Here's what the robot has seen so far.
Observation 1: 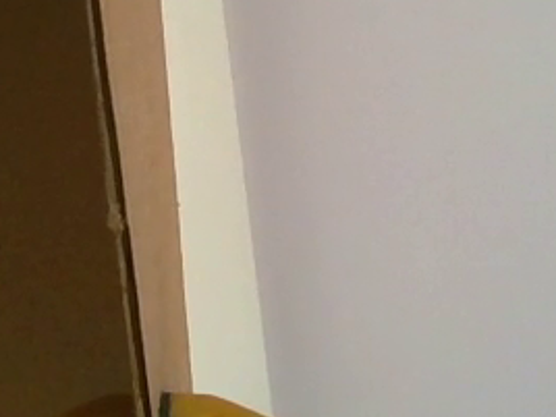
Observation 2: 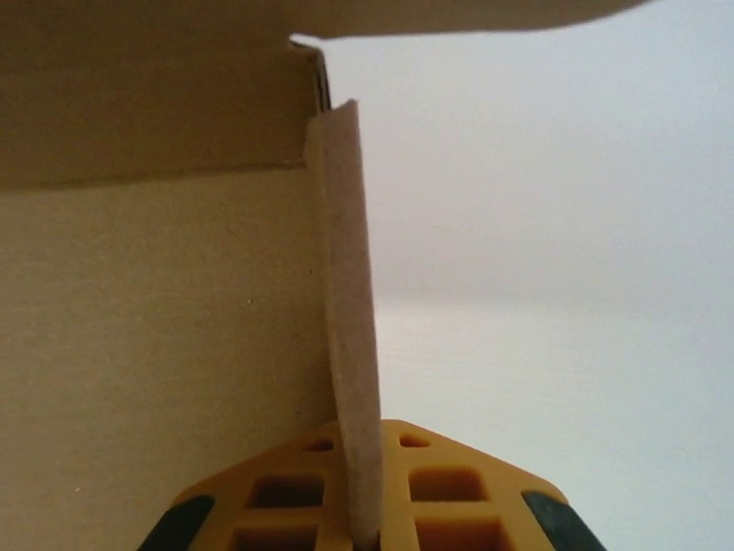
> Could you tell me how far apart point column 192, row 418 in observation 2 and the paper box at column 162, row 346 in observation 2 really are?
0.023 meters
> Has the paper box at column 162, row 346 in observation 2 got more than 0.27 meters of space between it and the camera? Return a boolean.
false
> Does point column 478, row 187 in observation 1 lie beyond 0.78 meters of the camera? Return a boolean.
false
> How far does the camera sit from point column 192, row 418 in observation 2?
0.128 meters
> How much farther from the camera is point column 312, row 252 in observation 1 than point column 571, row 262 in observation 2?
0.273 meters
